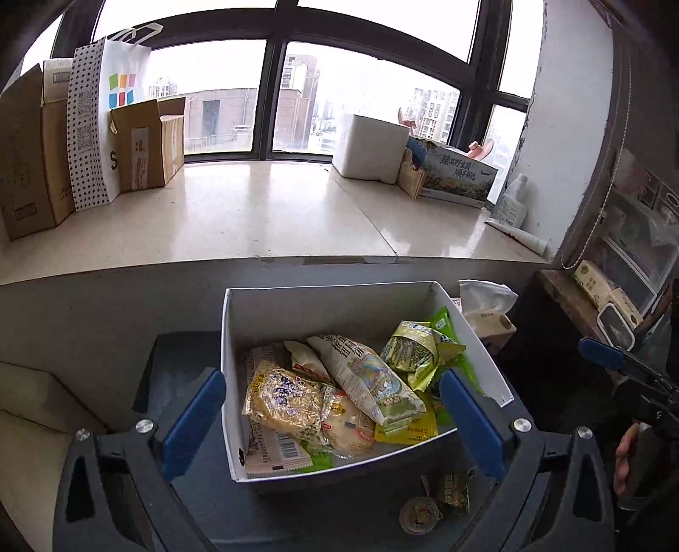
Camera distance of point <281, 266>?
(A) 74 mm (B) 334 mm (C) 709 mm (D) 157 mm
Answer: (B) 334 mm
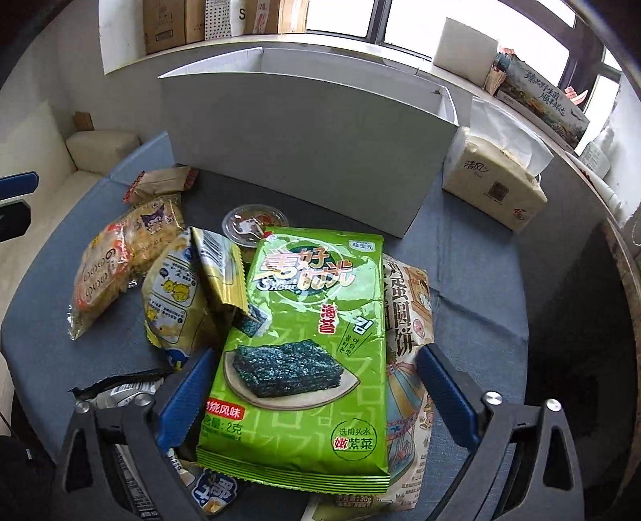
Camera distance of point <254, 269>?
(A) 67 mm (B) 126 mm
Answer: (B) 126 mm
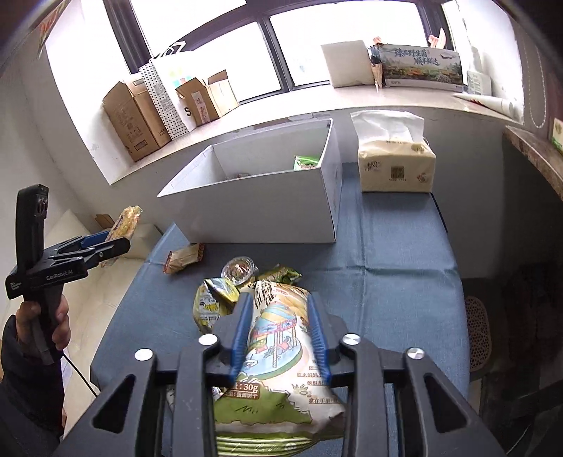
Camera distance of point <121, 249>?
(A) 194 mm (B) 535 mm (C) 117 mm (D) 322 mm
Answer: (A) 194 mm
